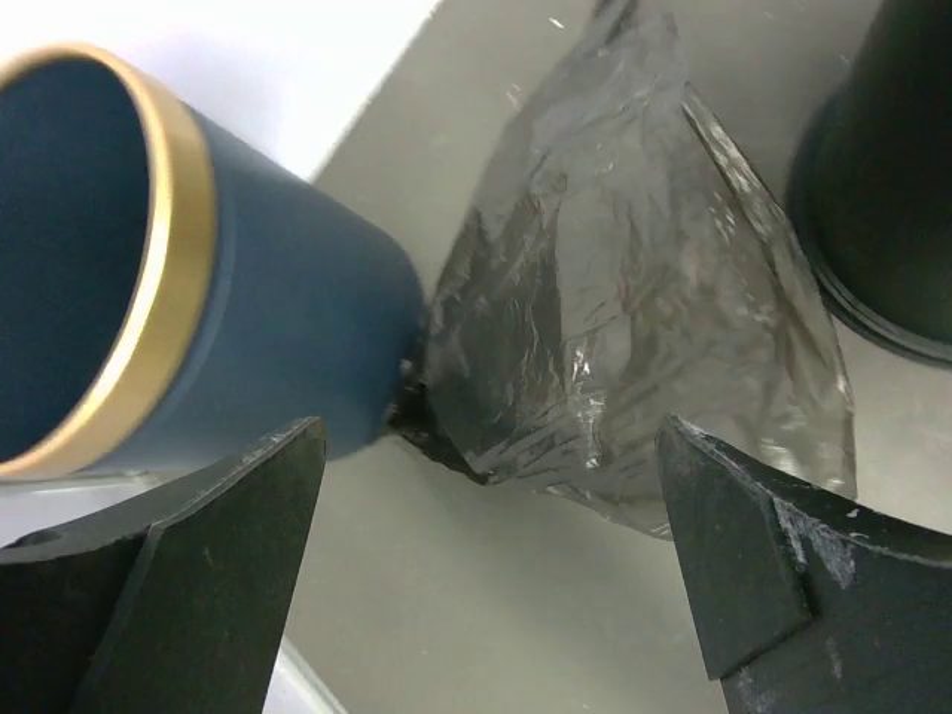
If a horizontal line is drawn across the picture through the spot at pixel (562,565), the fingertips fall above it.
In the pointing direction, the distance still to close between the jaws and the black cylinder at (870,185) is 16.5 centimetres.
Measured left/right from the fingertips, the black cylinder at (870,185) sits 18.6 centimetres right.
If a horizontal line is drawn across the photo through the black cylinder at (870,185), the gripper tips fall below it.
